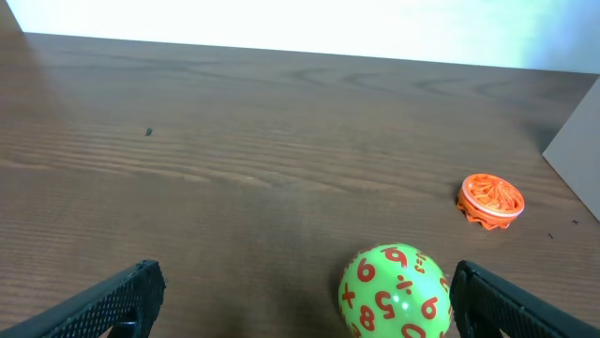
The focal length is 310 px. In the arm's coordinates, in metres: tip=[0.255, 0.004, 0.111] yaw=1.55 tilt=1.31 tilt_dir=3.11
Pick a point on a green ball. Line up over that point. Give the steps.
Green ball: pixel (394, 299)
Spot straight below the gripper: below the picture
Offset right in the picture ≈ 0.053 m
Offset up in the picture ≈ 0.024 m
Picture right, in the arm's axes = (cos(yaw), sin(yaw)) = (cos(1.55), sin(1.55)) = (0.021, 1.000)
Picture up, in the arm's axes = (-sin(yaw), cos(yaw)) = (-1.000, 0.021)
Move = offset right × picture right + offset up × picture up = 0.053 × (0.021, 1.000) + 0.024 × (-1.000, 0.021) = (-0.023, 0.054) m
Target = tip + move = (0.255, 0.004) + (-0.023, 0.054) = (0.232, 0.058) m
Length of the move = √((-0.023)² + 0.054²) = 0.059 m
Lined up before moving (within 0.02 m)? 0.059 ≥ 0.02, so no
